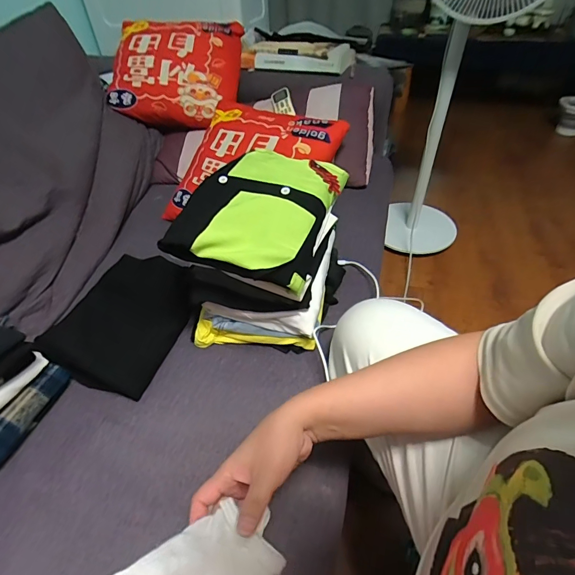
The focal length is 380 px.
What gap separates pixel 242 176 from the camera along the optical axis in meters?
0.62

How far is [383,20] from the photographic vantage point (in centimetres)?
196.6

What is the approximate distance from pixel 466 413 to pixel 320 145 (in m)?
0.64

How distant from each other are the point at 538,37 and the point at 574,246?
1169 mm

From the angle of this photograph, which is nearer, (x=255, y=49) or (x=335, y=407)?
(x=335, y=407)

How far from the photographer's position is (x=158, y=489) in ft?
1.78

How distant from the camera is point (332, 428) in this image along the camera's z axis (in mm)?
408

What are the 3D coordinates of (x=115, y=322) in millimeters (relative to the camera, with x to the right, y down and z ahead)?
(-301, 62, 664)

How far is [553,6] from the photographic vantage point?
191.2 cm

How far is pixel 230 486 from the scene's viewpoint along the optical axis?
384mm

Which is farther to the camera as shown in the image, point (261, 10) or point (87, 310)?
point (261, 10)

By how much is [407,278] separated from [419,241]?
19.3 centimetres

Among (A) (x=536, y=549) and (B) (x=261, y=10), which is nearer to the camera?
(A) (x=536, y=549)

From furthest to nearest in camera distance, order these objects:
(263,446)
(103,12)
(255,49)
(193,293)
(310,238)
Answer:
(103,12) → (255,49) → (193,293) → (310,238) → (263,446)

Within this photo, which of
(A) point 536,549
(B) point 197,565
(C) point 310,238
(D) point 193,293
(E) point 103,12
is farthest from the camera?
(E) point 103,12

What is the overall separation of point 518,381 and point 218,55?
1033mm

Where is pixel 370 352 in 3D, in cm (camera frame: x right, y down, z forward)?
(11.2, 8.8, 51.1)

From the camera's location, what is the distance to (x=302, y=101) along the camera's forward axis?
39.90 inches

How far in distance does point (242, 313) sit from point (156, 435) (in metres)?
0.23

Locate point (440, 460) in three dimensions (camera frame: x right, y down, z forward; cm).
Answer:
(17.4, 19.7, 43.1)

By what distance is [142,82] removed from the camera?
0.96 metres

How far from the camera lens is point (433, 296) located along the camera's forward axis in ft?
4.29

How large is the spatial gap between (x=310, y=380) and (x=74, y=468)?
0.37 metres
